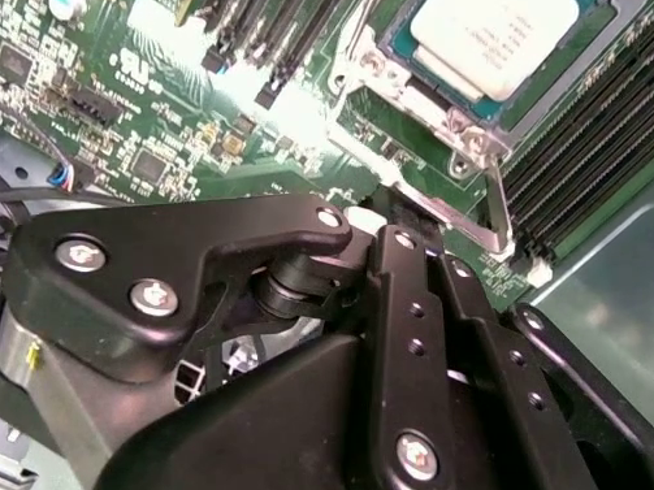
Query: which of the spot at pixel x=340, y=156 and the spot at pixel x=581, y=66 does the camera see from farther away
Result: spot at pixel x=340, y=156
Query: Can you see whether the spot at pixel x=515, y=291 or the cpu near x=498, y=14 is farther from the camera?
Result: spot at pixel x=515, y=291
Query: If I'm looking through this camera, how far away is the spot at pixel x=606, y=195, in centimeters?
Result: 19.5
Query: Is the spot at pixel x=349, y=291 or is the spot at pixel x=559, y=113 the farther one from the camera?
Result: spot at pixel x=559, y=113
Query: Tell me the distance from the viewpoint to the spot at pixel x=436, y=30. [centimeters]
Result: 16.6
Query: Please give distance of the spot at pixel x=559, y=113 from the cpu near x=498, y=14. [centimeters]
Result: 4.5
